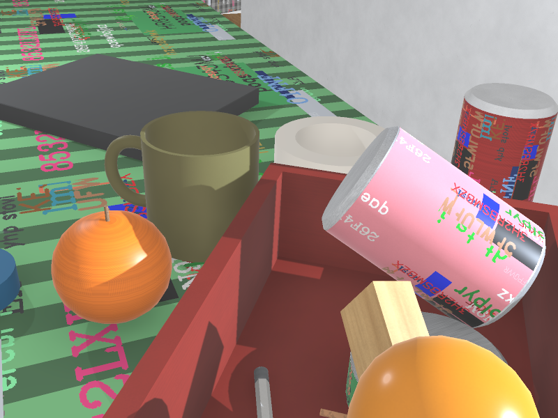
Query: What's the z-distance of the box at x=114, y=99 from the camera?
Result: 27.1in, roughly.
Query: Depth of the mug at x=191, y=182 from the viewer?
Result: The camera is 16.5in from the mug at x=191, y=182.
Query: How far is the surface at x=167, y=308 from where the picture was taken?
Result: It's 16.0in away.
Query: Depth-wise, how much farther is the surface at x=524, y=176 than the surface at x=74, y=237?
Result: By about 3.0in.
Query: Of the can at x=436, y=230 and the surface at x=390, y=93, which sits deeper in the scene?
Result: I think the surface at x=390, y=93.
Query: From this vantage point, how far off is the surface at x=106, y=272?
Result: Roughly 13.8in from the viewpoint.
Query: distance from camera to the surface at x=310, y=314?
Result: The camera is 15.8in from the surface at x=310, y=314.
